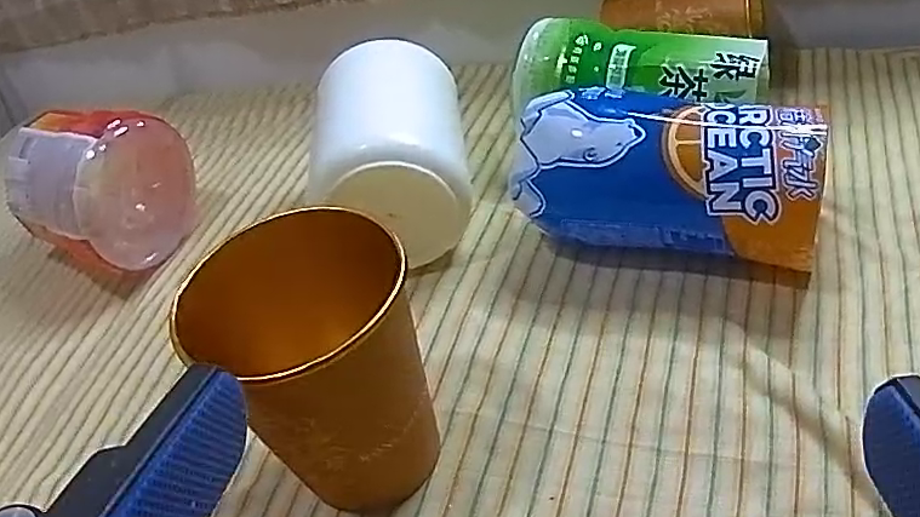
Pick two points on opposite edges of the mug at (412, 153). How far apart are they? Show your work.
Physical size ≈ 6.7 cm
Opposite edges: (312, 142), (467, 159)
Size in the image = √((467 − 312)² + (159 − 142)²) = 156 px
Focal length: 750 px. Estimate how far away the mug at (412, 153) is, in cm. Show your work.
Distance = focal length × physical size ÷ size in the image = 750 × 6.7 ÷ 156 = 32.2 cm
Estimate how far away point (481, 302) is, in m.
0.305
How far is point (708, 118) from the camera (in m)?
0.283
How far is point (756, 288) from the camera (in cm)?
28.8
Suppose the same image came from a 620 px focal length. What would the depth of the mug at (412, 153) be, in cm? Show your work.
Distance = focal length × physical size ÷ size in the image = 620 × 6.7 ÷ 156 = 26.6 cm
